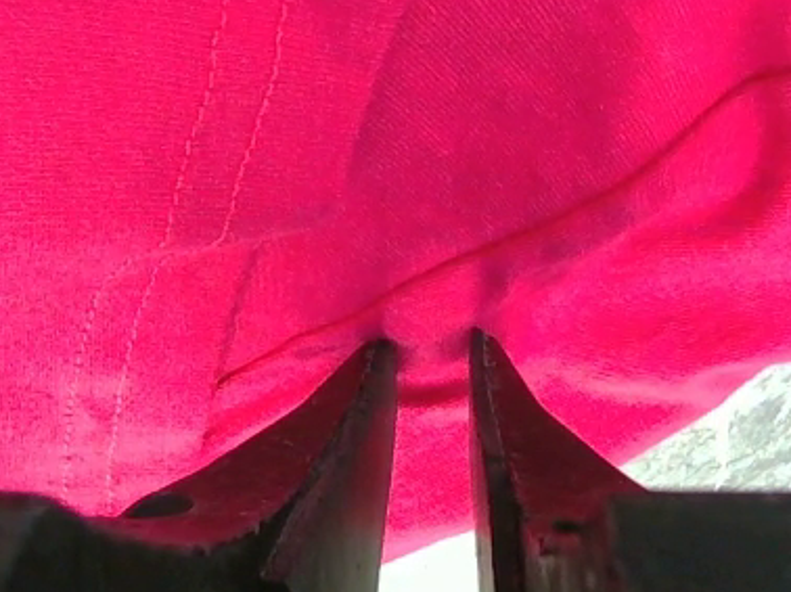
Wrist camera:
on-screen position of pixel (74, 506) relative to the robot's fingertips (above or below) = below
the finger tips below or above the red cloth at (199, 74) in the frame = below
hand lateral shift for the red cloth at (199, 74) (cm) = left by 2.7
